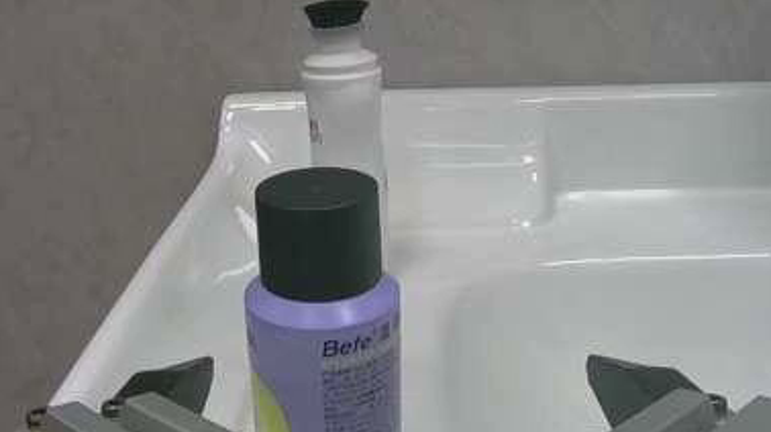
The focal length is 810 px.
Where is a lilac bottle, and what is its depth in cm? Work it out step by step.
Pixel: (323, 298)
Edges: (245, 304), (398, 304)
Apparent size = 398 - 245 = 153 px
Physical size ≈ 4.0 cm
Distance from the camera = focal length · physical size / apparent size = 810 · 4.0 / 153 = 21.2 cm
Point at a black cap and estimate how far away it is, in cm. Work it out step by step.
Pixel: (319, 212)
Edges: (257, 237), (377, 231)
Apparent size = √((377 - 257)² + (237 - 231)²) = 120 px
Physical size ≈ 3.0 cm
Distance from the camera = focal length · physical size / apparent size = 810 · 3.0 / 120 = 20.2 cm
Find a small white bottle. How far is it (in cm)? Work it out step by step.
Pixel: (341, 70)
Edges: (308, 120), (380, 116)
Apparent size = √((380 - 308)² + (120 - 116)²) = 72 px
Physical size ≈ 3.5 cm
Distance from the camera = focal length · physical size / apparent size = 810 · 3.5 / 72 = 39.4 cm
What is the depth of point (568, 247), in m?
0.479
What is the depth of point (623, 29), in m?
0.538
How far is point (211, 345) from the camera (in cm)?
36.7
